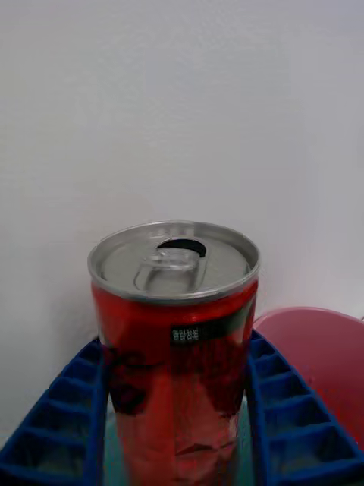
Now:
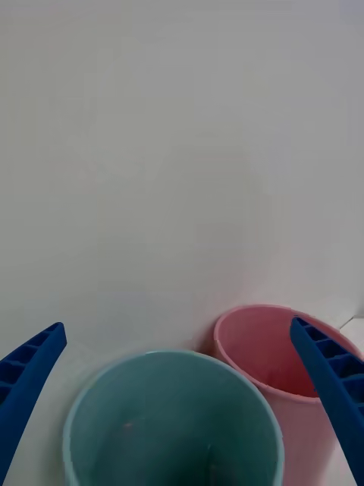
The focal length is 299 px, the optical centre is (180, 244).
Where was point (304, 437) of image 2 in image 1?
out of view
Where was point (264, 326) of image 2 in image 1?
[300, 333]
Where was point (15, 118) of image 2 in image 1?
out of view
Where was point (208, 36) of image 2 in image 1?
out of view
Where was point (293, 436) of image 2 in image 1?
out of view
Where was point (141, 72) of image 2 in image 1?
out of view
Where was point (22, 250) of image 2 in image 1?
out of view
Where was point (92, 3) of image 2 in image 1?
out of view
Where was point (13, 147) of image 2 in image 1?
out of view
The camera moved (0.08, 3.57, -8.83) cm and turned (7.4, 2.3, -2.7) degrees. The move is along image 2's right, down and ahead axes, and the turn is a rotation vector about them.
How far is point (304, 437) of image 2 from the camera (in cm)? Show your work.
Match in image 1: out of view, so can't triangulate
Estimated depth ~ 29.0 cm
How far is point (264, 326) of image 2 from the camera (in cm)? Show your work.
Match in image 1: (300, 333)
Lens distortion: small
Corrected for the turn = (300, 333) rotated by (-7.4, -2.3, 2.7) degrees = (286, 381)
Disparity in y = 381 - 326 = 55 px
Pixels from centre = 381 - 244 = 137 px
Depth = (focal length * move down - pixels from centre * move ahead) / disparity = (299 * 3.57 - 137 * (-8.83)) / 55 = (1067.43 - (-1209.71)) / 55 = 2277.14 / 55 = 41.4 cm
